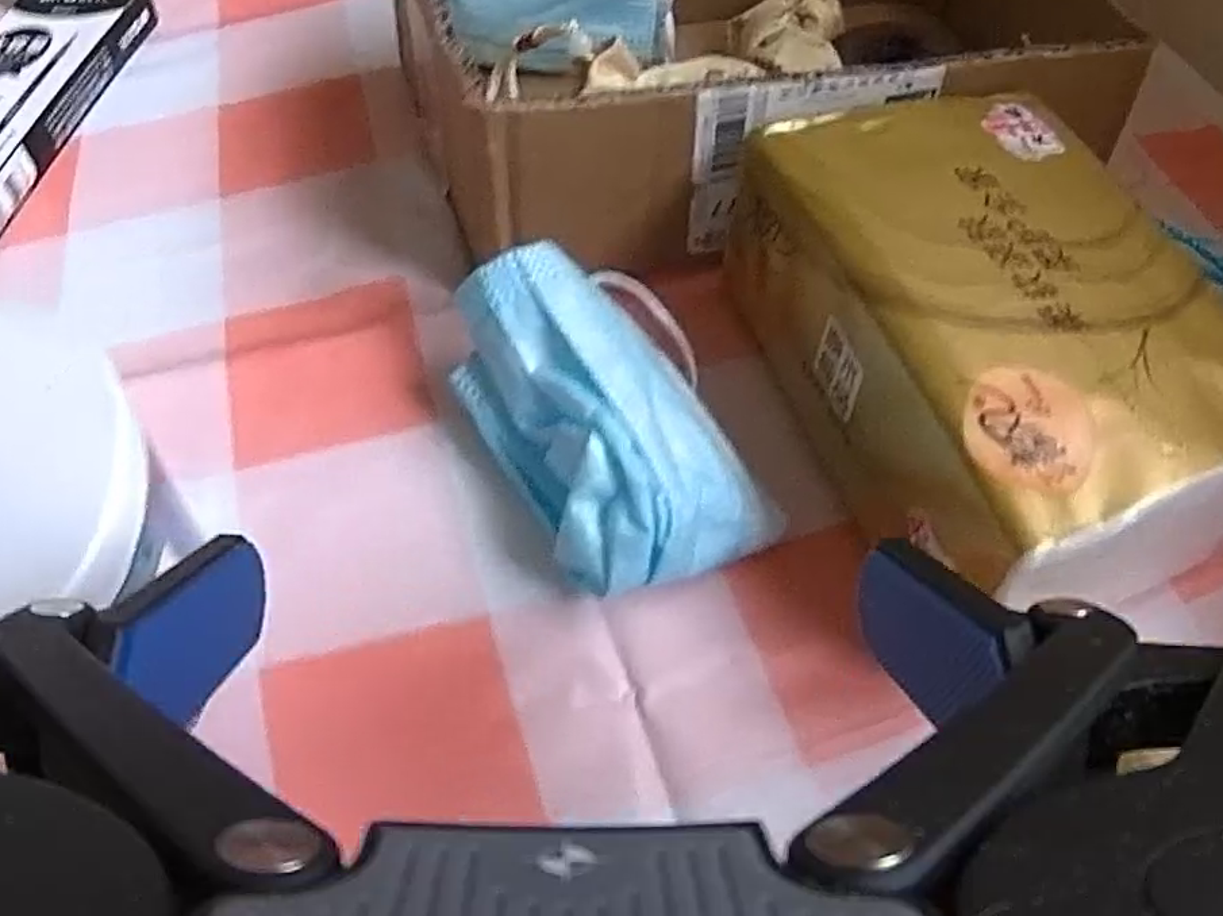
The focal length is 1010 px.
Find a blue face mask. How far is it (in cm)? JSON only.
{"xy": [610, 442], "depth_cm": 21.4}
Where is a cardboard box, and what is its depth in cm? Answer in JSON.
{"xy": [625, 180], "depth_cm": 26.2}
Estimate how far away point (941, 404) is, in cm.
19.0
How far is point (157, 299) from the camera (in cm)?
29.3
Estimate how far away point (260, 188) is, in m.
0.33
